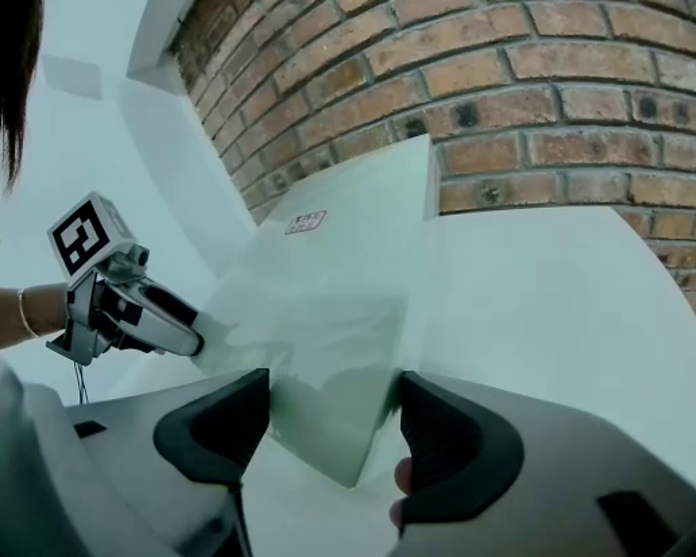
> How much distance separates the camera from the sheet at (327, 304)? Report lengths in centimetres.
11.9 cm
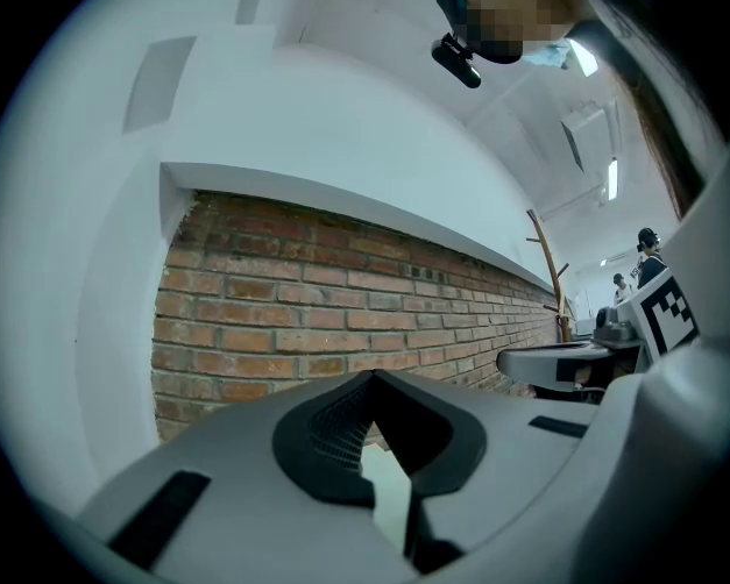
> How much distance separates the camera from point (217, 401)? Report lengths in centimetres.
27.3 cm
